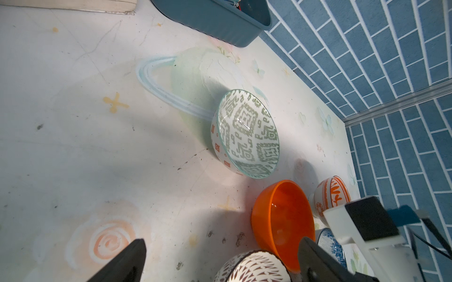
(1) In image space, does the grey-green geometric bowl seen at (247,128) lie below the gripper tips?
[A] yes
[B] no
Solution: B
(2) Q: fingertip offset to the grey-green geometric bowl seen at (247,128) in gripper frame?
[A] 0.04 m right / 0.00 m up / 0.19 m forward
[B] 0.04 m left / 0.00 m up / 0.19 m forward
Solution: A
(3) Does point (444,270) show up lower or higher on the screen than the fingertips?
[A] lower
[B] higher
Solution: A
